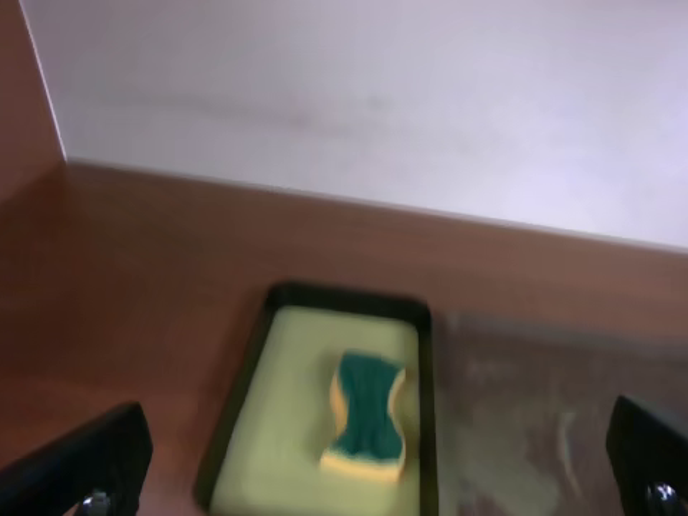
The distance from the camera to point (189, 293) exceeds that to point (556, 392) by 9 centimetres.
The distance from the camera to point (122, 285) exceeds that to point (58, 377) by 11 centimetres.
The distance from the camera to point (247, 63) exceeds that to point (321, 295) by 13 centimetres.
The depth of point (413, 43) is 63 centimetres.
